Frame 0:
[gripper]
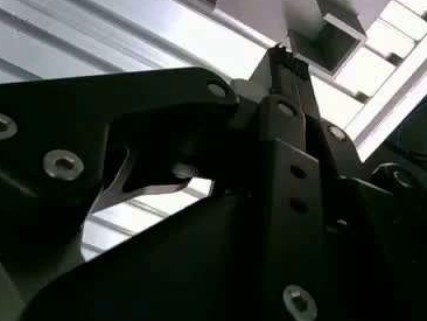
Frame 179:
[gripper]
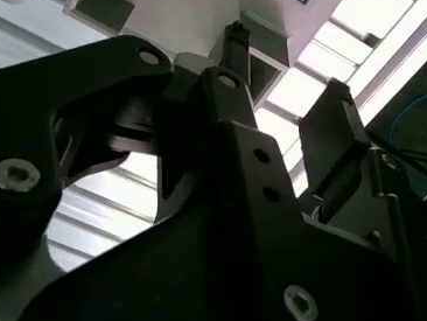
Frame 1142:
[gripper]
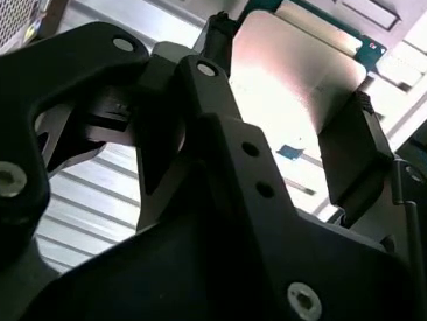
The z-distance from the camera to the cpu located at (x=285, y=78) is 158 millimeters.
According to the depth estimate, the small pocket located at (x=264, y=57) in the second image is 259 millimeters from the camera.
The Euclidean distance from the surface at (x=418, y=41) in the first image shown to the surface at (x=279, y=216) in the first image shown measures 300 millimeters.
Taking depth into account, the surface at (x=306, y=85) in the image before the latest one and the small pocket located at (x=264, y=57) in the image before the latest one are 73 millimeters apart.
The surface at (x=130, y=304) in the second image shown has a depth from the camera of 65 millimeters.
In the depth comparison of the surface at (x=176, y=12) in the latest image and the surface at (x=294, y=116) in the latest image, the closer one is the surface at (x=294, y=116) in the latest image.
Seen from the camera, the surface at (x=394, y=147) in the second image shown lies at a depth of 1372 millimeters.
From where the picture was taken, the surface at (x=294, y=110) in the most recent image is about 164 millimeters away.
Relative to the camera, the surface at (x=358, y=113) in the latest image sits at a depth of 152 millimeters.
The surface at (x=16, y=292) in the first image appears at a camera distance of 75 millimeters.
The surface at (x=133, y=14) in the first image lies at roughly 328 millimeters from the camera.
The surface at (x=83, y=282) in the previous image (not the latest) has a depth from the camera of 65 millimeters.
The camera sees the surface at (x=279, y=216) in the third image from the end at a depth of 83 millimeters.
